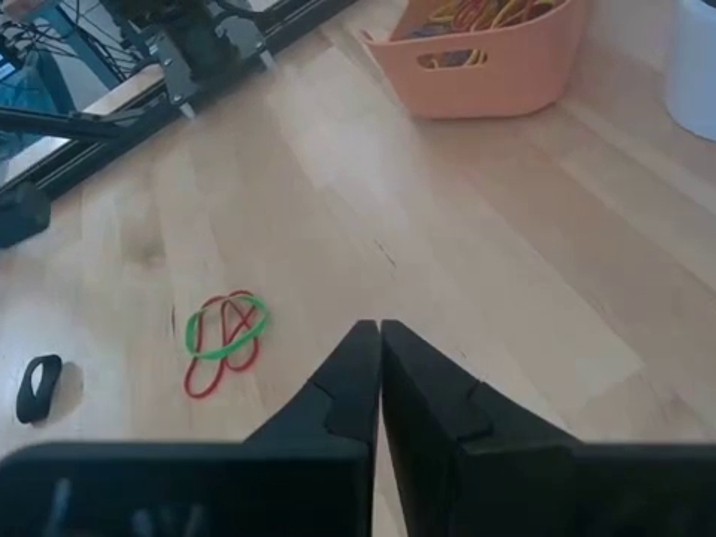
What is the depth value of the spot at column 592, row 55? In cm, please. Just the number.

35.6

What's the camera depth reading for the spot at column 682, row 200? In cm, please. Just the number.

27.0

Assess if the spot at column 32, row 87 is at a larger distance from the camera than the spot at column 187, row 109.

yes

I'd like the distance from the camera to the spot at column 688, row 228. In cm, please. Just the number.

26.0

From where this photo was taken, how far away is the spot at column 554, row 340? In cm, please. Just the number.

25.3

Next, the distance between the spot at column 592, row 55 and the spot at column 187, row 109. In cm, please. Just the number.

40.0

What's the camera depth reading for the spot at column 673, row 324? In cm, please. Just the number.

23.7

Checking: how far is the spot at column 673, row 324 from the spot at column 682, row 200? In cm, please. Just the number.

7.6

